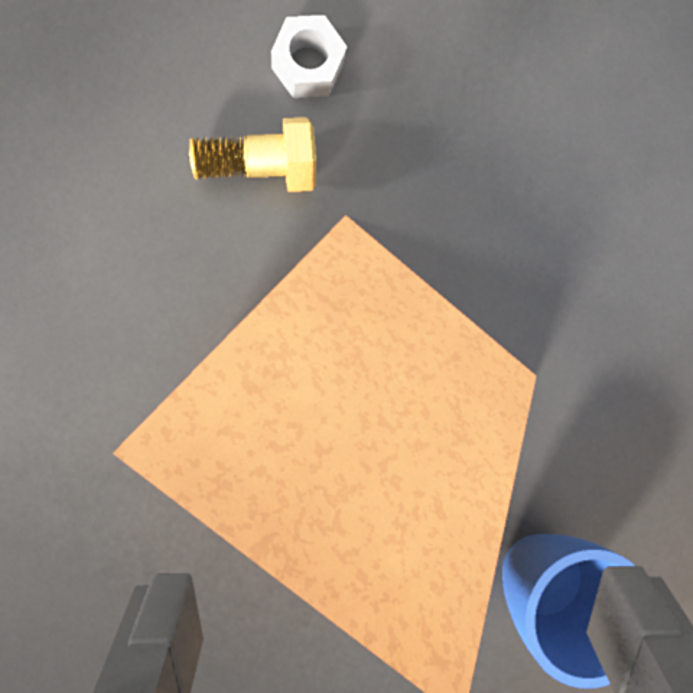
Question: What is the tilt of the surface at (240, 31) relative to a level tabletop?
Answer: ~0 deg

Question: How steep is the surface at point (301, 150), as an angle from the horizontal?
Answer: ~0 deg

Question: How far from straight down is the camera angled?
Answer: ~6 deg

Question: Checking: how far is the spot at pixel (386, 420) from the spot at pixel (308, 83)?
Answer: ~137 mm

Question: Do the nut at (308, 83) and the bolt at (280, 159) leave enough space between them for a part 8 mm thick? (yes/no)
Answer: yes

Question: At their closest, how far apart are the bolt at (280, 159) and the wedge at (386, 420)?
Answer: ~17 mm

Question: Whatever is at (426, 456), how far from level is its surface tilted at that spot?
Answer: ~43 deg

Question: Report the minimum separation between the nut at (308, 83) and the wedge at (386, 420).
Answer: ~50 mm

